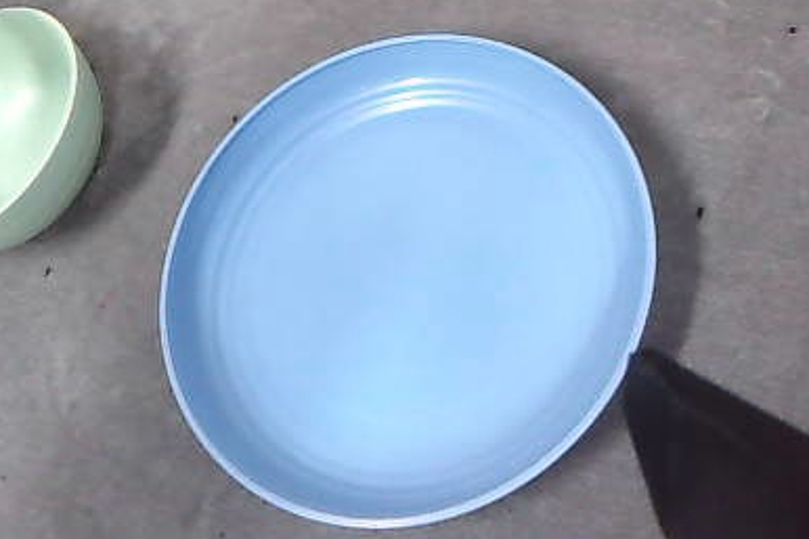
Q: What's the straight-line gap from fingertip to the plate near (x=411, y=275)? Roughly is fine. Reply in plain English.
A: The plate lies roughly 10 inches from the fingertips.
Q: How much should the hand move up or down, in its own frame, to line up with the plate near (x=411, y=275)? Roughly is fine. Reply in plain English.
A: The gripper should go 4 inches down.
